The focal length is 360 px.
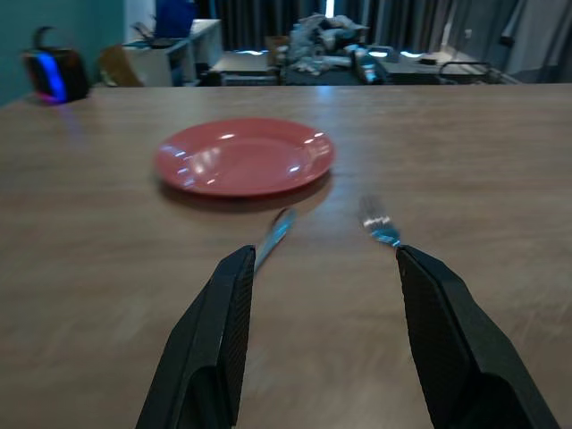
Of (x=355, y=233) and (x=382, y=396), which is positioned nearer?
(x=382, y=396)

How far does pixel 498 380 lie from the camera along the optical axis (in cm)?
6.4

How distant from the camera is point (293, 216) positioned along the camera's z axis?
1.059 ft

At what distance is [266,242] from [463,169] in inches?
9.49

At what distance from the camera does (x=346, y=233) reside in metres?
0.299

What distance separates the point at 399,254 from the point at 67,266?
25.4 centimetres

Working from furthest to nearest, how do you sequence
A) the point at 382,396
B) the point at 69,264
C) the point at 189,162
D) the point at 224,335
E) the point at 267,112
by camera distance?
1. the point at 267,112
2. the point at 189,162
3. the point at 69,264
4. the point at 382,396
5. the point at 224,335

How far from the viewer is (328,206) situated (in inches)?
13.16

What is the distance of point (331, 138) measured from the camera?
47.5 cm

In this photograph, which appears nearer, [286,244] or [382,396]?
[382,396]

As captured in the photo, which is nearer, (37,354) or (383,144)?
(37,354)

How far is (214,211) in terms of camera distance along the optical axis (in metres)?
0.331

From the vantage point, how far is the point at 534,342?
20.5 cm

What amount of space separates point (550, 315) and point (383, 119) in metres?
0.379

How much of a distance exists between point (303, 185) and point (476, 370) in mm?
309

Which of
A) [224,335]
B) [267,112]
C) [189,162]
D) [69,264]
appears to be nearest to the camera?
[224,335]

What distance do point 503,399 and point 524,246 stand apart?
0.260m

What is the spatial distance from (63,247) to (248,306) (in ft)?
0.831

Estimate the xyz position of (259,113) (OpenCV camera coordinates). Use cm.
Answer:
(-4.0, -14.3, 56.8)

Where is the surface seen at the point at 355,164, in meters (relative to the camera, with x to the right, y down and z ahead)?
(0.078, -0.048, 0.411)

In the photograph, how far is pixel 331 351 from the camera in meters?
0.205

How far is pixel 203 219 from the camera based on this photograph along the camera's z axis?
31.9 cm

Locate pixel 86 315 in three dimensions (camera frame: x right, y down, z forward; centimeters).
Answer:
(-12.5, 6.8, 23.0)
